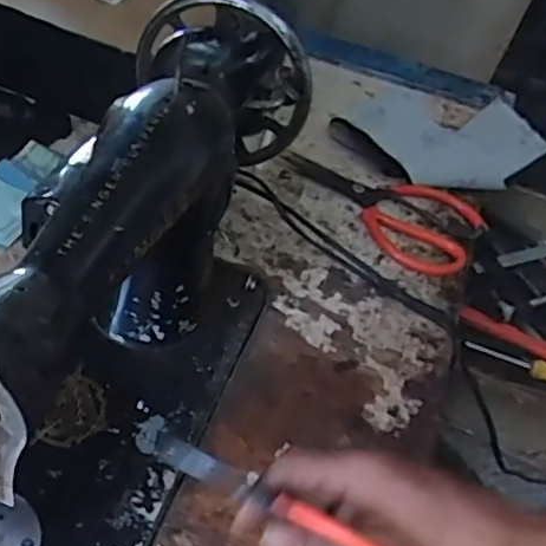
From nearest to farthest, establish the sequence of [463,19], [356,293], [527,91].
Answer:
[356,293], [463,19], [527,91]

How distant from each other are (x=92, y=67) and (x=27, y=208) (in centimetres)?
23.6

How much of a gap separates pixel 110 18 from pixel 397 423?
0.477 meters

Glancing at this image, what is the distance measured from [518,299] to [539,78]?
3.311 ft

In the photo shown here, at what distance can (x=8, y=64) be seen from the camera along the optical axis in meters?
0.658

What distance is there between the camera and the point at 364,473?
36.7 centimetres

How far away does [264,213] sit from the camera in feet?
2.055

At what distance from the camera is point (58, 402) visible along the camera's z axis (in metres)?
0.445

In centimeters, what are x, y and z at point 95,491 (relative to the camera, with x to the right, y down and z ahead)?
(-11.4, 14.0, 40.7)

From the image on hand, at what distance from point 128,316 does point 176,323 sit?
0.037 m

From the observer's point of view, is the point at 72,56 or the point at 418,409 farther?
the point at 72,56

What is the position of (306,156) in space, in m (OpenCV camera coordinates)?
(0.032, -0.122, 0.717)

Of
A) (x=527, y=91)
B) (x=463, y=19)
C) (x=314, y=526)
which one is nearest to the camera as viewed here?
(x=314, y=526)

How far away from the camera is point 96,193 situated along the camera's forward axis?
342 millimetres

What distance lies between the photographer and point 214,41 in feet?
1.472

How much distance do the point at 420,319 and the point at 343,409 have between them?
123 mm

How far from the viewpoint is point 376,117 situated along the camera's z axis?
72.5 centimetres

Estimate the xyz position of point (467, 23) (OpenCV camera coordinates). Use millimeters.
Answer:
(252, -334, 960)

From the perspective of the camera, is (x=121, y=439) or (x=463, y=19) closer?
(x=121, y=439)

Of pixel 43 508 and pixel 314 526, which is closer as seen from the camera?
pixel 314 526

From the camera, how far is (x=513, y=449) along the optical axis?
68.9 centimetres

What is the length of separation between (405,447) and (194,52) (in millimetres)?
311

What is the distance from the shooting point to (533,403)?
0.639m
